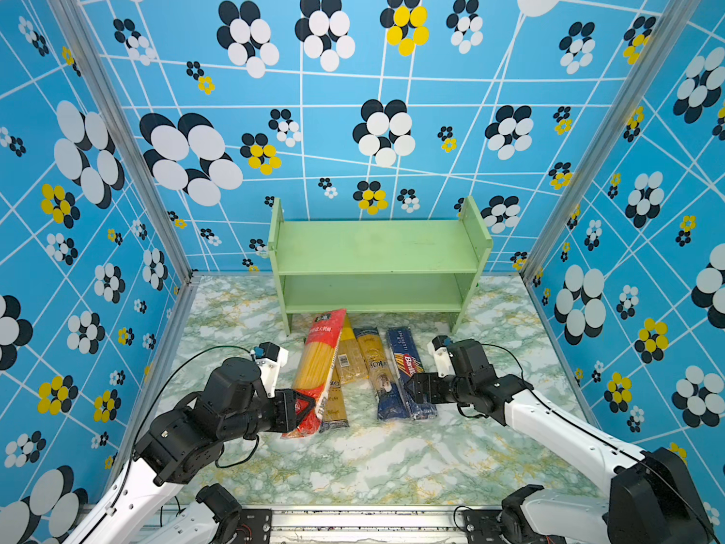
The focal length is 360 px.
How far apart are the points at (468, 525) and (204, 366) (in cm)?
75.5
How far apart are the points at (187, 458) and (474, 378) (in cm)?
49.9
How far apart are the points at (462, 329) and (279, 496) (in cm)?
67.8
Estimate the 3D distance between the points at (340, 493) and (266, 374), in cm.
38.2
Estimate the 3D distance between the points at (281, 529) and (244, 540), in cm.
7.9
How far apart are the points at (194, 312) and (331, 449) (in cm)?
61.0
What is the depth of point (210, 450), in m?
0.466
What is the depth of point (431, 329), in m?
1.079
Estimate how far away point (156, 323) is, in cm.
112.0
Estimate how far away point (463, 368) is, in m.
0.686
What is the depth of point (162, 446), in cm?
44.7
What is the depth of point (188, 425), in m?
0.472
